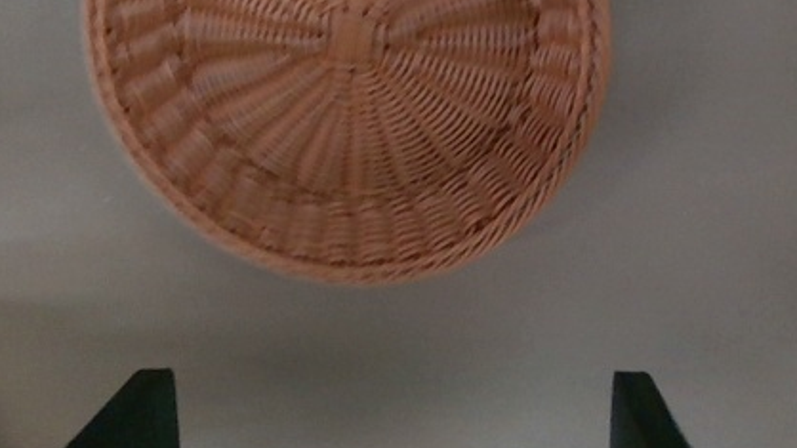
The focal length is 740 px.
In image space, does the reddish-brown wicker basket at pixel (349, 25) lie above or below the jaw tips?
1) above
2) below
1)
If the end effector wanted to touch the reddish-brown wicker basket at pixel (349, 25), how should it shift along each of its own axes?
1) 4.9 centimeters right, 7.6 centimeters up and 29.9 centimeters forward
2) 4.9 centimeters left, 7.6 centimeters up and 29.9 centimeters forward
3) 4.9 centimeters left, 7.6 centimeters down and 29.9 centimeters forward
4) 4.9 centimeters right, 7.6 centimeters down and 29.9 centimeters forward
2)
